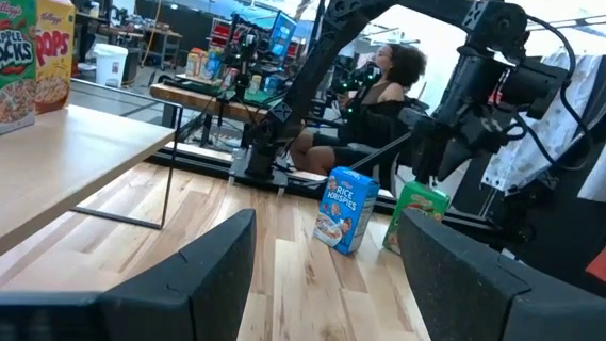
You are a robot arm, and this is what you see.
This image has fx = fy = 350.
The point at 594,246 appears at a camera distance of 227.0 cm.
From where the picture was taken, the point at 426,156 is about 57.8 cm away.
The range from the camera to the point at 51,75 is 37.5 cm.
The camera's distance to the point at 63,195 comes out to 23.1 cm.
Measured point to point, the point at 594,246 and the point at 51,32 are 298.2 cm apart.
